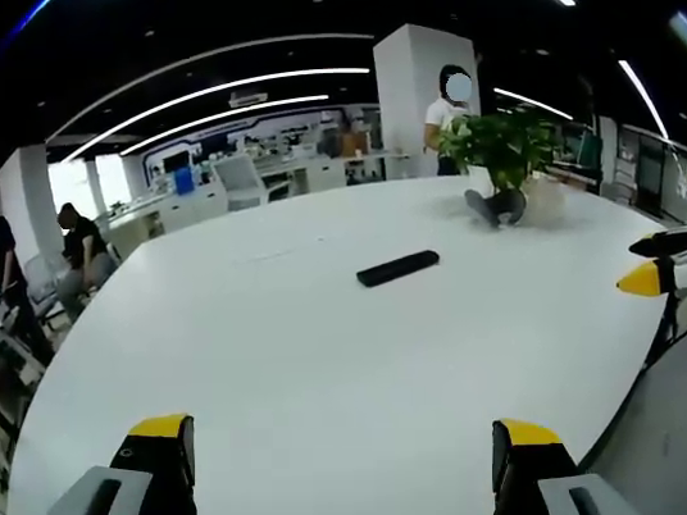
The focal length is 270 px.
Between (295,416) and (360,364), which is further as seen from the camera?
(360,364)

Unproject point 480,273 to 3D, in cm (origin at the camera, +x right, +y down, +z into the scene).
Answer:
(22.2, 2.2, 40.2)

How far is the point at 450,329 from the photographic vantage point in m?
0.298

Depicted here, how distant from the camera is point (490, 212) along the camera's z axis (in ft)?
1.828

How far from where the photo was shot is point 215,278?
50.3cm

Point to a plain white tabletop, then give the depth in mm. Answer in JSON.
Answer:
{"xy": [308, 341], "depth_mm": 313}

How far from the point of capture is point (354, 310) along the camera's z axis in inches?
14.11

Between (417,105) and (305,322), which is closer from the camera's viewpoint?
(305,322)

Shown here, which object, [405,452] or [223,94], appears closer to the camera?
[405,452]

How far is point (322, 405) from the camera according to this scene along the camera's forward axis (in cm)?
22.7

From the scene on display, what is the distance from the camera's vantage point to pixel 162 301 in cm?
44.9

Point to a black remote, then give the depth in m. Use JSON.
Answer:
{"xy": [399, 265], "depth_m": 0.440}

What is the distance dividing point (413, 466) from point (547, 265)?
42.8 centimetres

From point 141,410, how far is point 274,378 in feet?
0.596

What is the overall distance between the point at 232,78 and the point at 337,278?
491.4 cm

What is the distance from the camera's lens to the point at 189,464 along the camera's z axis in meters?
0.063

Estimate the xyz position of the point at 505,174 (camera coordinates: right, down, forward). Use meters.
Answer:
(0.422, -0.228, 0.598)

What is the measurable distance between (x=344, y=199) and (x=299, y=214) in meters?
0.193

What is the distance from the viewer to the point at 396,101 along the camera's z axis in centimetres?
289.6
